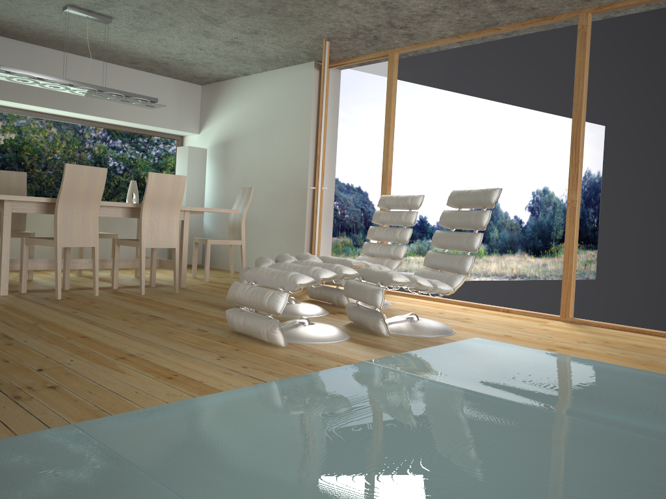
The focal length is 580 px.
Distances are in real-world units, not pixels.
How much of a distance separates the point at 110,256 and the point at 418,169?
13.0ft

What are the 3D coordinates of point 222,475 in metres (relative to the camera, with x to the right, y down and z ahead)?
(-0.29, 0.65, 1.52)

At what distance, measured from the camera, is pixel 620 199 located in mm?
4296

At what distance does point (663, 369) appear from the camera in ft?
10.0

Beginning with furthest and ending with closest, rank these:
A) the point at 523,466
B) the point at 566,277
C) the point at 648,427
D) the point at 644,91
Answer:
the point at 566,277 > the point at 644,91 > the point at 648,427 > the point at 523,466

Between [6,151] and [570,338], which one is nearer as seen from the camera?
[570,338]

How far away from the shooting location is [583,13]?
4492 millimetres

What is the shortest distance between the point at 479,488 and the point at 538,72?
4008 mm

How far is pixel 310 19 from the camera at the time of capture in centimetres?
504

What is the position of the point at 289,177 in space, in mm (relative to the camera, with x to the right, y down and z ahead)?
(-494, -631, 6588)

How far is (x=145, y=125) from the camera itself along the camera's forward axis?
735 cm

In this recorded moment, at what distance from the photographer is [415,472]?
1.61 meters

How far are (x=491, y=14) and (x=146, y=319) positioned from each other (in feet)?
11.7

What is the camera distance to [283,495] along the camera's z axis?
1.43 metres

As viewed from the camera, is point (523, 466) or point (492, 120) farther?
point (492, 120)

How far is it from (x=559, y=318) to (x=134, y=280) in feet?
12.9

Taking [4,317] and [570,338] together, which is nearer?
[4,317]

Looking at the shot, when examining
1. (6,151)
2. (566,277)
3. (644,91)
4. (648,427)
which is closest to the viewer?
(648,427)

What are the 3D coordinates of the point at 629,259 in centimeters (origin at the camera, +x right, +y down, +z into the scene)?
(218, 20, 424)

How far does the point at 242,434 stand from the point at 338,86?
537 centimetres

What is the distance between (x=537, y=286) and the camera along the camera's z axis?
4713 mm

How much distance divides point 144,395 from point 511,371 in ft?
5.63

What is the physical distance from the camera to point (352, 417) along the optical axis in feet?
6.68
